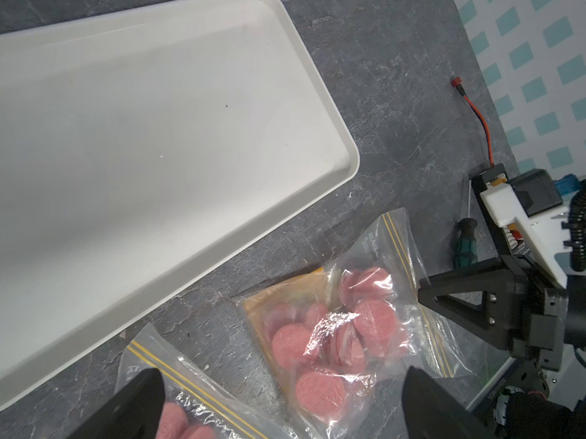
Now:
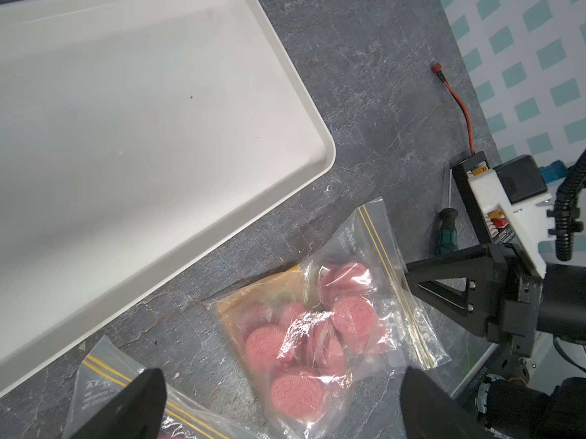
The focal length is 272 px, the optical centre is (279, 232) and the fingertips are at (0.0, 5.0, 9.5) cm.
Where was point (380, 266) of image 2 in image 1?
[402, 272]
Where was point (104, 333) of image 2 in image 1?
[145, 321]
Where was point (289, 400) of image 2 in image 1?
[313, 397]
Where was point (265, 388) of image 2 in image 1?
[290, 384]
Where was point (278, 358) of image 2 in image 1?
[304, 355]
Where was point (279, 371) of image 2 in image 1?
[304, 367]
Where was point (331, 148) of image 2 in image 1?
[355, 156]
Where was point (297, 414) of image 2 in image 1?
[320, 411]
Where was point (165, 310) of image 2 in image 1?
[197, 304]
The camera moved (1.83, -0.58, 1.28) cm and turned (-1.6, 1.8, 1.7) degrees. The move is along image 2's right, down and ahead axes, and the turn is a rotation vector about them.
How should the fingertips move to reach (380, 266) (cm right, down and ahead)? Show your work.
Match in image 1: (402, 272)
Lens distortion: small, but non-square pixels can throw off triangulation
Depth ≈ 29.6 cm
Right of the camera ≈ 11.0 cm
Down from the camera ≈ 3.5 cm
Offset = (right, down, depth) - fingertips = (11.0, 3.5, 29.6) - (0.0, 5.0, 9.5) = (11.0, -1.5, 20.1) cm
If I closed now, would that point be between the fingertips? no
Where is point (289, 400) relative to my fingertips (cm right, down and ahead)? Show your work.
Match in image 1: (313, 397)
Lens distortion: small
Corrected for the turn = (313, 397) rotated by (1.6, -1.8, -1.7) degrees = (309, 385)
Disparity in x = 309 - 289 = 20 px
Pixels from centre = 309 - 279 = 30 px
Depth = (focal length * move right - pixels from centre * move ahead) / disparity = (272 * 1.83 - 30 * 1.28) / 20 = (497.76 - 38.4) / 20 = 459.36 / 20 = 23.0 cm
Right of the camera ≈ 0.8 cm
Down from the camera ≈ 13.4 cm
Offset = (right, down, depth) - fingertips = (0.8, 13.4, 23.0) - (0.0, 5.0, 9.5) = (0.8, 8.4, 13.5) cm
If I closed now, would that point be between the fingertips? no
